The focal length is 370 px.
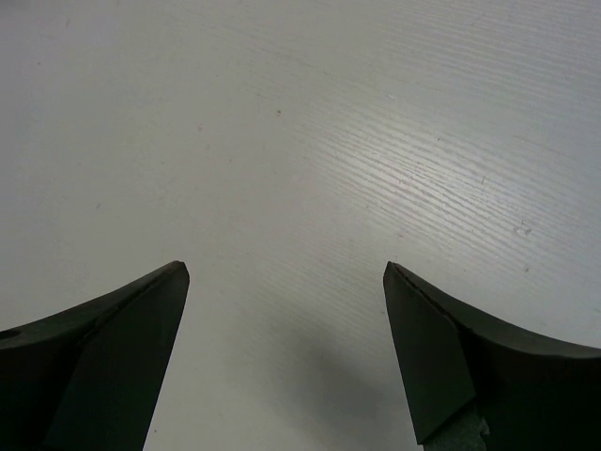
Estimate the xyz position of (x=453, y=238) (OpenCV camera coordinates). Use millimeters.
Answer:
(97, 4, 233)

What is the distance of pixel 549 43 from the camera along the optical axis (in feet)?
0.73

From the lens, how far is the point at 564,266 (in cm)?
21.2

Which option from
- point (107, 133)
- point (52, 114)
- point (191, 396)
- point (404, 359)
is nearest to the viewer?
point (404, 359)

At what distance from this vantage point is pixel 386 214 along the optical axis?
0.25m

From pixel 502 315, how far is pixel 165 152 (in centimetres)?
28.0

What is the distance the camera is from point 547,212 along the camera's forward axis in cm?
21.7

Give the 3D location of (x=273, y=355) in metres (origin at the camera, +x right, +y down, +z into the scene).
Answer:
(-0.020, 0.091, 0.268)

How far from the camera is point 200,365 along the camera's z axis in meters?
0.29

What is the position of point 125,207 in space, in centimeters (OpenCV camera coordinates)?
(-15.5, -2.1, 32.3)

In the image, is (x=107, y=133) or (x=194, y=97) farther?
(x=107, y=133)

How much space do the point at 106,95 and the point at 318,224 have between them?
24.0 cm

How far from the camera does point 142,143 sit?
1.052 feet

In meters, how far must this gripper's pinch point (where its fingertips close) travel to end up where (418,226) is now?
0.12

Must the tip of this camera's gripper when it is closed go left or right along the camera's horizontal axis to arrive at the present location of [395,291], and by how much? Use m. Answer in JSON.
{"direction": "right", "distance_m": 0.041}

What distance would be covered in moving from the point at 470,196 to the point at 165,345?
0.642ft

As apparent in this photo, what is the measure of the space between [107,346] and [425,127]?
0.734 feet

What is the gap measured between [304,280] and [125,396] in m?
0.17

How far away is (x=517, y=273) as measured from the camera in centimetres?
22.0

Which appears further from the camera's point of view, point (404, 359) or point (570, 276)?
point (570, 276)

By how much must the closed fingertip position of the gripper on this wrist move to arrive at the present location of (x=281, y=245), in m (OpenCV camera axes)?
(-0.008, -0.006, 0.122)

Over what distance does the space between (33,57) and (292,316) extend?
14.87 inches

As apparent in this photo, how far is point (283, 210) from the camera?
0.895 feet

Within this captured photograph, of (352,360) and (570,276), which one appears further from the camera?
(352,360)

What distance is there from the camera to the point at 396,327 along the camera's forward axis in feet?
0.44

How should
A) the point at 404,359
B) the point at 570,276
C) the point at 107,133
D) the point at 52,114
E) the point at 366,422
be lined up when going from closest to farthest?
the point at 404,359 → the point at 570,276 → the point at 366,422 → the point at 107,133 → the point at 52,114

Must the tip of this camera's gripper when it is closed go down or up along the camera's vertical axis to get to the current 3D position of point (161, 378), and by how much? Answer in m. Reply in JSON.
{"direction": "down", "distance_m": 0.033}
